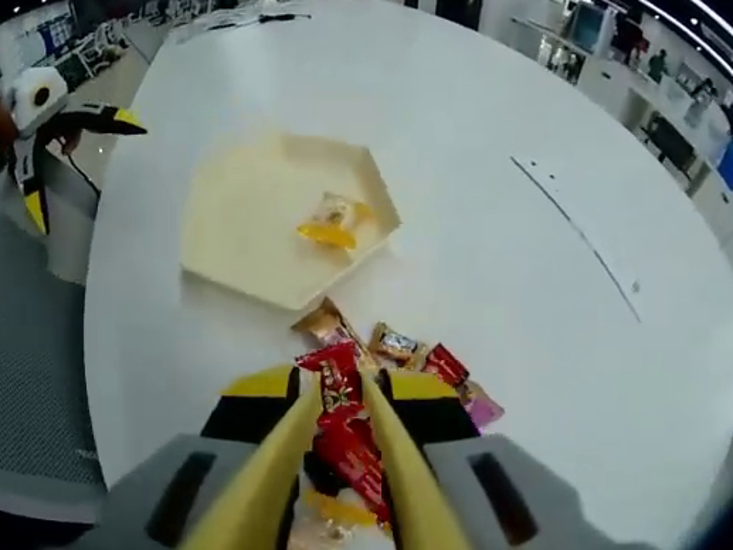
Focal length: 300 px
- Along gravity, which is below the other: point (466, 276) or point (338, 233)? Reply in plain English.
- Point (466, 276) is lower.
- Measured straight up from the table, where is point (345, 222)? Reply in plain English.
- It's 26 millimeters up.
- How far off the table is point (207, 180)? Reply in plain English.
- It's 25 millimeters up.
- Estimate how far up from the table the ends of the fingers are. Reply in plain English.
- The tips are 95 millimeters up.
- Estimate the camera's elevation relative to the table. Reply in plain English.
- It's 231 millimeters up.
